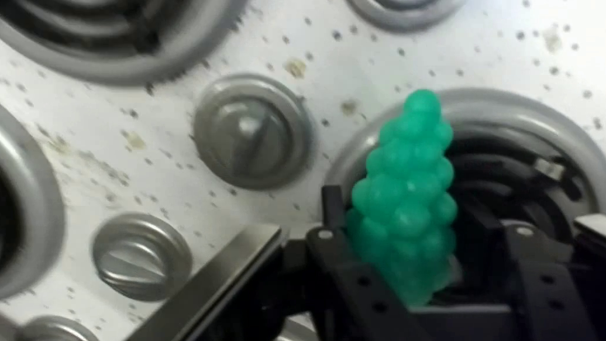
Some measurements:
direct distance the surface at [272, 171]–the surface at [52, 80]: 110 millimetres
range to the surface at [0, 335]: 274 millimetres
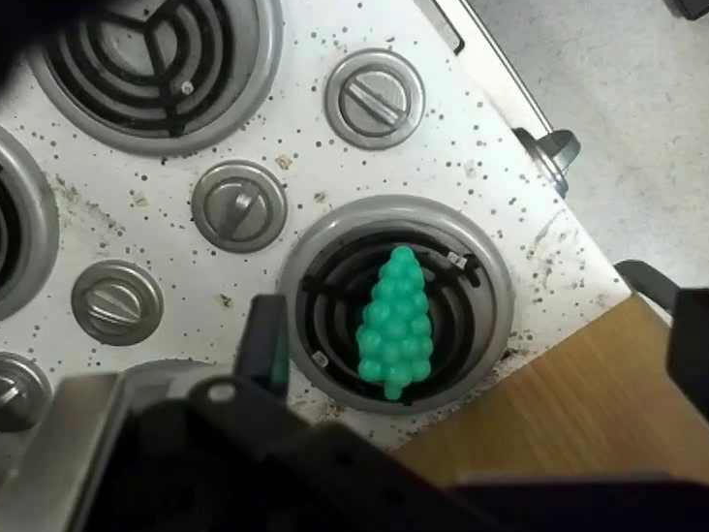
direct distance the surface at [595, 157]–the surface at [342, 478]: 955 millimetres
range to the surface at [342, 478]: 86 millimetres
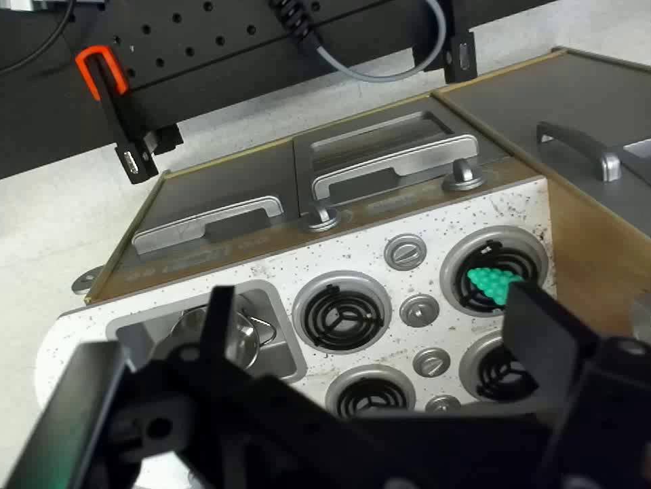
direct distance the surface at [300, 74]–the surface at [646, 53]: 1051 millimetres
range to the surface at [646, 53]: 1128 millimetres
